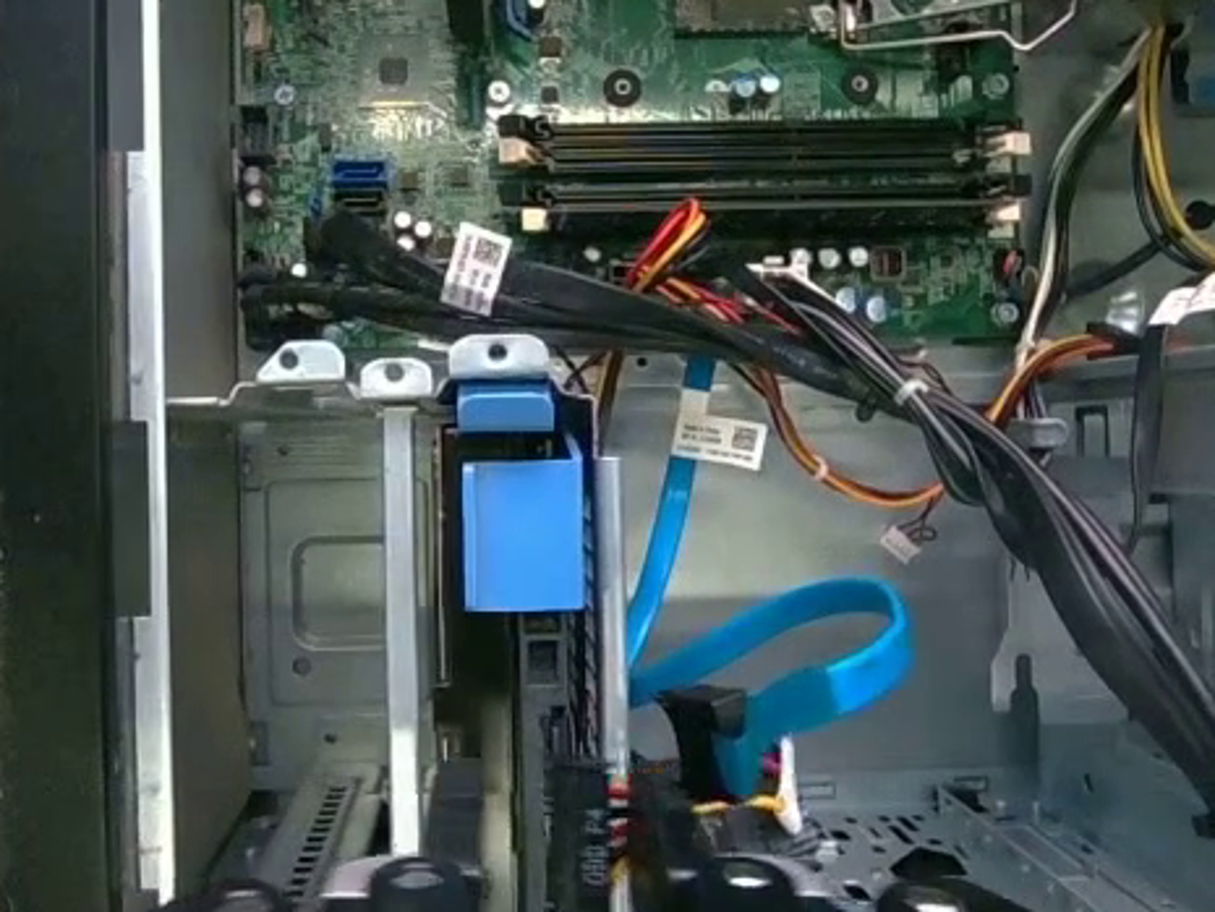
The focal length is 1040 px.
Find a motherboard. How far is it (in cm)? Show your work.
Location: (557, 3)
Edge pixels: (241, 54), (1015, 54)
Size in the image = 1015 - 241 = 774 px
Actual size: about 24.3 cm
Distance from the camera = focal length * actual size / size in the image = 1040 * 24.3 / 774 = 32.7 cm
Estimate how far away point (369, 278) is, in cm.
27.0
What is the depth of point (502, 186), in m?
0.310
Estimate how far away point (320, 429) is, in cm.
33.3
